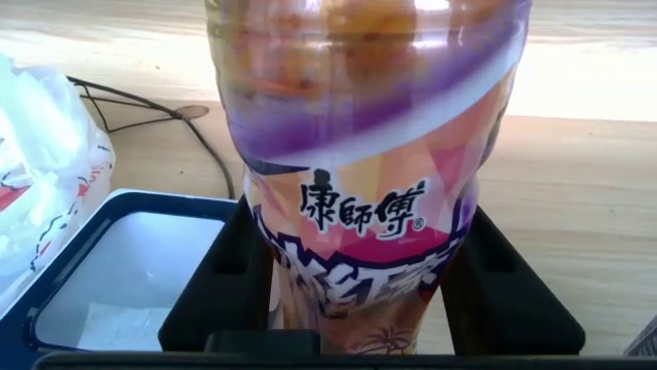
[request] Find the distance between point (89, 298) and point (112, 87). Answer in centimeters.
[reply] That's roughly 39.3 cm.
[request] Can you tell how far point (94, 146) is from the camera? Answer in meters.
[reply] Depth: 0.283 m.
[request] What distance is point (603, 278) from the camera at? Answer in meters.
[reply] 0.242 m.
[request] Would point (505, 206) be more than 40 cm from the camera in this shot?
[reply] Nope
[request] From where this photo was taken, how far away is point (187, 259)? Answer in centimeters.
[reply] I'd say 15.9 cm.
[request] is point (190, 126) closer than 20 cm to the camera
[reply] Nope
